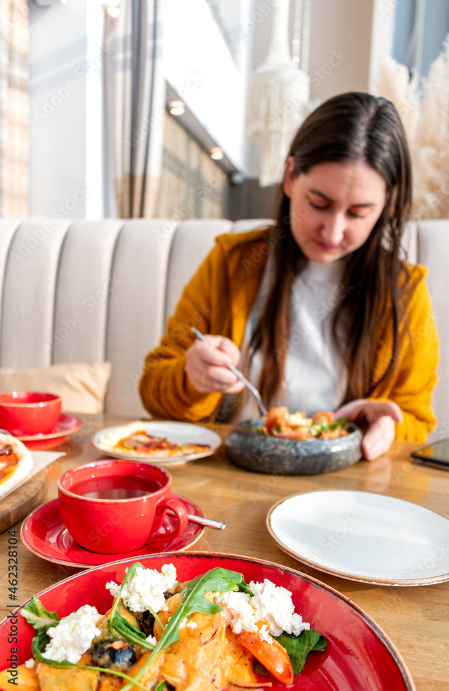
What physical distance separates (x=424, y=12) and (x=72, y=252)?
3.57 metres

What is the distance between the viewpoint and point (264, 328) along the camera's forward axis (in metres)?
1.38

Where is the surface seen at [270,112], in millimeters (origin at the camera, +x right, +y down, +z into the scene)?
(392, -1990, 4161)

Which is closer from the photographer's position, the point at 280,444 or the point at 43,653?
the point at 43,653

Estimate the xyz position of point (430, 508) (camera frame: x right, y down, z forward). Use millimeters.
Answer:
(256, 202, 604)

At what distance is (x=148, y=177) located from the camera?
10.7 feet

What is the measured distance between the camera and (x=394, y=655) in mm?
296

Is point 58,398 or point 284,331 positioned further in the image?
point 284,331

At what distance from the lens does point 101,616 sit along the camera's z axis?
0.33 m

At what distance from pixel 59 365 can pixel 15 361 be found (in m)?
0.26

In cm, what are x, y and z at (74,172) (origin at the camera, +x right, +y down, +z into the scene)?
(-96, -111, 313)

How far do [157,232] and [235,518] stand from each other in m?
1.43

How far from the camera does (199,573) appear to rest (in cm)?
38

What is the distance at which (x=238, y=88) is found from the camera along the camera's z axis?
633 cm

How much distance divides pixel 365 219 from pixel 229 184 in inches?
266

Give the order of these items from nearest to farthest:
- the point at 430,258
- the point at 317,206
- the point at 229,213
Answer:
the point at 317,206 → the point at 430,258 → the point at 229,213

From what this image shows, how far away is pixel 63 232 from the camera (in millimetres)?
1932

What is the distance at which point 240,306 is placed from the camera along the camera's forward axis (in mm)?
1417

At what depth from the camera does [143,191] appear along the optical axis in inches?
129

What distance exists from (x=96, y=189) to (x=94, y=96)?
1.89ft

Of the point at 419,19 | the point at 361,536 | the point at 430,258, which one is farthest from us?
the point at 419,19

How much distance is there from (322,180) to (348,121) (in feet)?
0.55
